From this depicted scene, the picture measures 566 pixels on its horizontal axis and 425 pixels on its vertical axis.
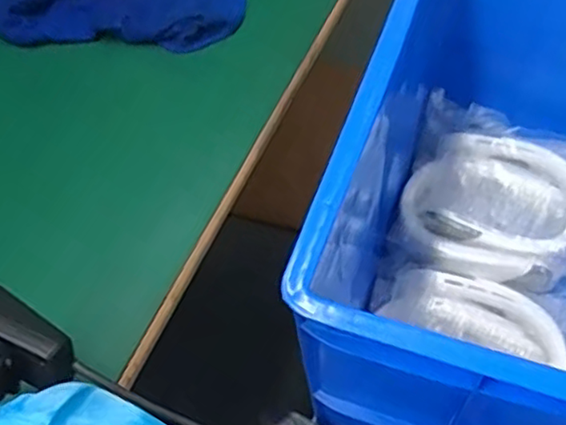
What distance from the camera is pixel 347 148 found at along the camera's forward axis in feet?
1.671

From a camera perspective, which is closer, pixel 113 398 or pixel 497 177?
pixel 113 398

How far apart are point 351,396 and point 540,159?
1.569 feet

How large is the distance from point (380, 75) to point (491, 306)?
1.260 feet

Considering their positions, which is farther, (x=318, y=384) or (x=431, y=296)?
(x=431, y=296)

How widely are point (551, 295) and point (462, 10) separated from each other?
38.6cm

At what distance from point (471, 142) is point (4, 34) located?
2.037 feet

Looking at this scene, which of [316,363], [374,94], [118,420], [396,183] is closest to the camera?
[118,420]

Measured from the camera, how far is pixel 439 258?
0.823 metres

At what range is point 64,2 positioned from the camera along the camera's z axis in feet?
1.930

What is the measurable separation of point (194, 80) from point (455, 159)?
693mm

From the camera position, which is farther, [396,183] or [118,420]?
[396,183]

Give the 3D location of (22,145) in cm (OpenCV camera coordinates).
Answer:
(-26.1, -6.7, 64.9)

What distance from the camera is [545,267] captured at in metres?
0.806

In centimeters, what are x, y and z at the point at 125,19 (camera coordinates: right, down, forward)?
(-13.5, -16.6, 55.4)

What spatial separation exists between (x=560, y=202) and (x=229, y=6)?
21.72 inches

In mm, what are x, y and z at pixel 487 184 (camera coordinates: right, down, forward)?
(288, -39, 896)

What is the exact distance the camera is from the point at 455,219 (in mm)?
856

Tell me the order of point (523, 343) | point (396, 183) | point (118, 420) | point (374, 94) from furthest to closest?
point (396, 183), point (523, 343), point (374, 94), point (118, 420)

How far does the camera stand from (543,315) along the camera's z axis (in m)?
0.790

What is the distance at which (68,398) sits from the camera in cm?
29.2

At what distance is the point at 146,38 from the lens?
1.840 feet

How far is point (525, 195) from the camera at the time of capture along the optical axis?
0.887 metres
